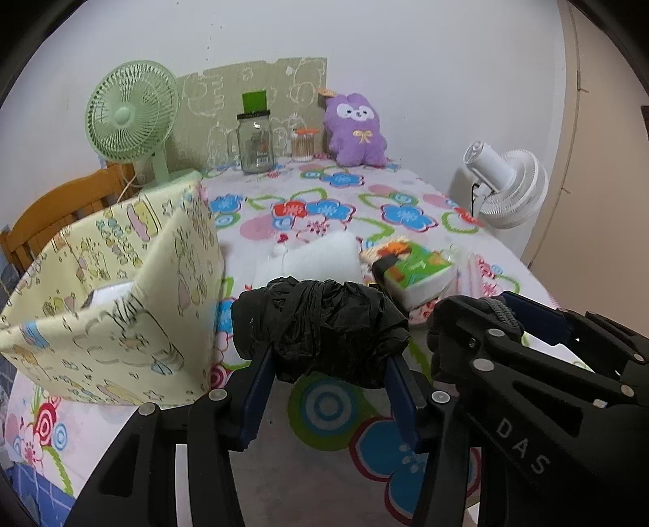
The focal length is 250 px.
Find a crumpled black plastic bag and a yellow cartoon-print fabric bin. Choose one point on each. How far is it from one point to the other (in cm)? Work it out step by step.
Crumpled black plastic bag: at (321, 324), depth ~ 10.9 cm
Yellow cartoon-print fabric bin: at (122, 296), depth ~ 7.8 cm
Offset in the image plane ~ 8.3 cm
Depth offset = 10.9 - 7.8 = 3.1 cm
Distance = sqrt(offset in the image plane**2 + depth offset**2) = sqrt(8.3**2 + 3.1**2) = 8.9 cm
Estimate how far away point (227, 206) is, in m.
0.36
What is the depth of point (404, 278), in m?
0.18
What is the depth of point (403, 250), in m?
0.21
